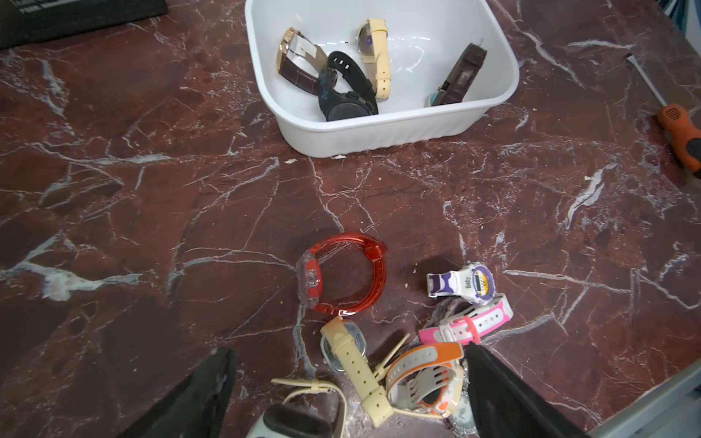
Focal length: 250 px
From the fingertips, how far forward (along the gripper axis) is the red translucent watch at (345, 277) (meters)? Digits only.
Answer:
0.114
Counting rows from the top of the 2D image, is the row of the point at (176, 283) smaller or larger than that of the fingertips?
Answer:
Smaller.
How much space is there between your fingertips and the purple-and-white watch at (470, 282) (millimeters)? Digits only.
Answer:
142
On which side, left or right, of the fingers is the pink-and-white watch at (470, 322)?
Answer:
right
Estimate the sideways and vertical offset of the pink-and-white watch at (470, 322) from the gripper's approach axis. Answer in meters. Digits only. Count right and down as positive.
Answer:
0.093, 0.064
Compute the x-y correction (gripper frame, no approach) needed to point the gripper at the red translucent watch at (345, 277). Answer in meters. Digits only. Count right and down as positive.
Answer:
-0.004, 0.058
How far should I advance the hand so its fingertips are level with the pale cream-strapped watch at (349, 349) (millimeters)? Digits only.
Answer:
56
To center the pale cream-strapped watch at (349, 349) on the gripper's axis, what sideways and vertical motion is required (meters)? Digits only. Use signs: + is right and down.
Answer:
-0.001, 0.071
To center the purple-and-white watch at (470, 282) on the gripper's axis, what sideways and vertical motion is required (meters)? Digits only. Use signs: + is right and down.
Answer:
0.098, 0.045
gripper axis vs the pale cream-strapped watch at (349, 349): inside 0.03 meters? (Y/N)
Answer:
N.
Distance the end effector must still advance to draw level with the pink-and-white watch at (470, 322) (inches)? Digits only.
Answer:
2.8
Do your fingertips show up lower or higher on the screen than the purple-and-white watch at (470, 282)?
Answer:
Lower.
